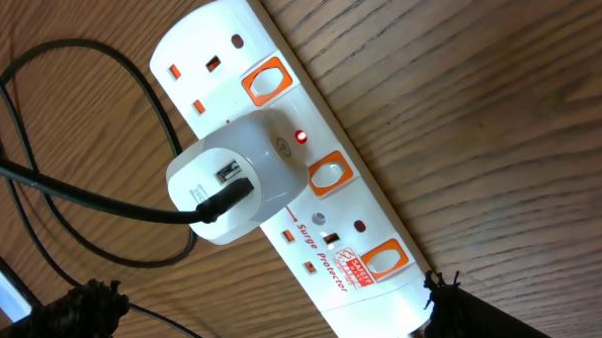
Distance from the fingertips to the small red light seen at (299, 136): 8.8 centimetres.
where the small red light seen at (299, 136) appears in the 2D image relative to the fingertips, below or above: Above.
